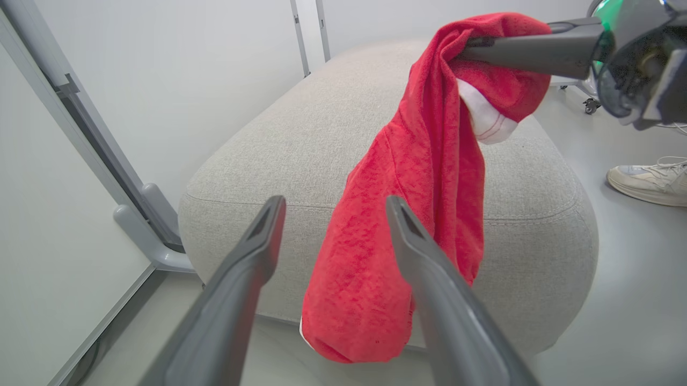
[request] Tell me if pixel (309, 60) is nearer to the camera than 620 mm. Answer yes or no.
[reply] no
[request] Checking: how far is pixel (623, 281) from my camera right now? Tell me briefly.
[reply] That's 495 mm.
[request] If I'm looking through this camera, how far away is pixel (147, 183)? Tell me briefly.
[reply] Maybe 617 mm.
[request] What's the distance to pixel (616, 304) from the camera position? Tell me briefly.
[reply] Its depth is about 464 mm.
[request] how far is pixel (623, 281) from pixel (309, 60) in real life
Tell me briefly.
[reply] Estimated: 1512 mm.
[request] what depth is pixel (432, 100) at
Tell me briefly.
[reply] It's 161 mm away.
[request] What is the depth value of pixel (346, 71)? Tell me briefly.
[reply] About 673 mm from the camera.
